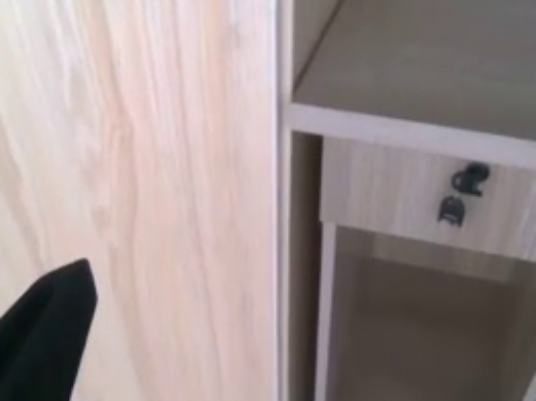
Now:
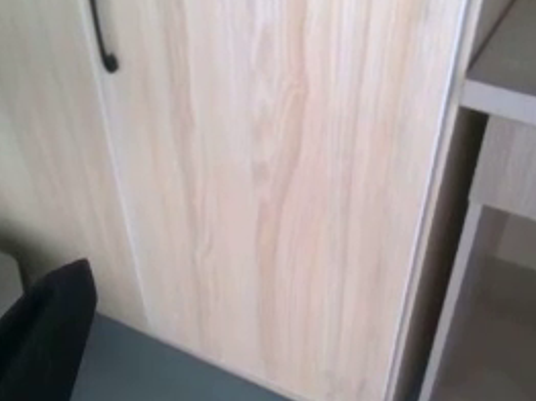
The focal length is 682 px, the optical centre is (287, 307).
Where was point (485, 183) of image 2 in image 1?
[333, 203]
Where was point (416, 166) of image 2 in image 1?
[259, 195]
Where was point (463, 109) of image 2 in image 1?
[296, 133]
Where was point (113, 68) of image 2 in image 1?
out of view
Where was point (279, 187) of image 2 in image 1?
[125, 231]
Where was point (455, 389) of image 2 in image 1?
out of view
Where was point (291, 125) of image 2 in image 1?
[123, 167]
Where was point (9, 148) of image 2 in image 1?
out of view
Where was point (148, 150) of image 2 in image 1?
out of view
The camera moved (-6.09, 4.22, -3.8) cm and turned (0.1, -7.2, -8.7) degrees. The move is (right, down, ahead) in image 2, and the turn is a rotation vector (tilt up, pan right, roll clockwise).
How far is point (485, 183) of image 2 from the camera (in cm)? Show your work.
Match in image 1: (333, 203)
Lens distortion: small
Without the rotation = (333, 203) rotated by (-0.1, 7.2, 8.7) degrees = (435, 217)
Shift in x = 435 - 485 = -50 px
Pixels from centre = 435 - 287 = 148 px
Depth = (focal length * move right - pixels from centre * move ahead) / shift = (682 * (-6.09) - 148 * (-3.8)) / (-50) = (-4153.38 - (-562.4)) / (-50) = -3590.98 / (-50) = 71.8 cm
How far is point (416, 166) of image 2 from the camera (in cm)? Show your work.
Match in image 1: (259, 195)
Lens distortion: small
Without the rotation = (259, 195) rotated by (-0.1, 7.2, 8.7) degrees = (362, 199)
Shift in x = 362 - 416 = -54 px
Pixels from centre = 362 - 287 = 75 px
Depth = (focal length * move right - pixels from centre * move ahead) / shift = (682 * (-6.09) - 75 * (-3.8)) / (-54) = (-4153.38 - (-285)) / (-54) = -3868.38 / (-54) = 71.6 cm
